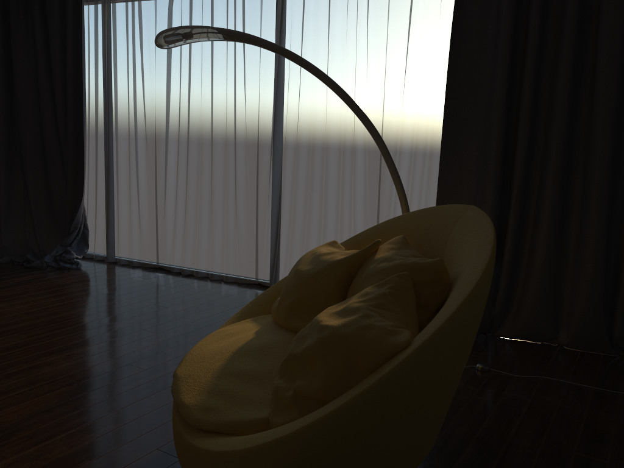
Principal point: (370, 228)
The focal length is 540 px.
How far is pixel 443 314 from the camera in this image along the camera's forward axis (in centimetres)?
147

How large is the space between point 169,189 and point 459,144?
9.03ft

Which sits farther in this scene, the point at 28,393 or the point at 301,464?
the point at 28,393

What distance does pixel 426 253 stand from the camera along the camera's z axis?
226cm

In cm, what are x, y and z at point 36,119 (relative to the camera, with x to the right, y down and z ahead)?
(-325, -106, 521)

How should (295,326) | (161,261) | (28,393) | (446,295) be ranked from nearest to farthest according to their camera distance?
(446,295), (295,326), (28,393), (161,261)

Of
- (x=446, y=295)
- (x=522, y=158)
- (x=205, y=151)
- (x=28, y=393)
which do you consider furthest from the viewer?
(x=205, y=151)

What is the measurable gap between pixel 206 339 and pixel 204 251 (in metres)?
2.68

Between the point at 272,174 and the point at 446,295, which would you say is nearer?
the point at 446,295

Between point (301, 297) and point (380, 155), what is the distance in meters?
2.08

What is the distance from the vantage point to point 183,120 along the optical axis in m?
4.72

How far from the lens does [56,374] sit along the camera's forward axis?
2717 millimetres

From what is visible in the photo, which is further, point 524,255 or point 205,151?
point 205,151

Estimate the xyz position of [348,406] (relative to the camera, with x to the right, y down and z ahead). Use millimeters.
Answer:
(-56, 437, 1320)

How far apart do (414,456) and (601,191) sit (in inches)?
85.1

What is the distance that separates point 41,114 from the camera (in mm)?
5077

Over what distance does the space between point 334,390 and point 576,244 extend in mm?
2300

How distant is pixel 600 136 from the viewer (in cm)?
309

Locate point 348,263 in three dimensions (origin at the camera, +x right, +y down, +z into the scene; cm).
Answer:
(-9, 14, 213)

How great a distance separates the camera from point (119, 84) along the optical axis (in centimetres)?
491

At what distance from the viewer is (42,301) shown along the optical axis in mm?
3912

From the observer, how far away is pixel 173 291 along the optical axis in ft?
14.3

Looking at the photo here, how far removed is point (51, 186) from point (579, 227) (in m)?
4.78
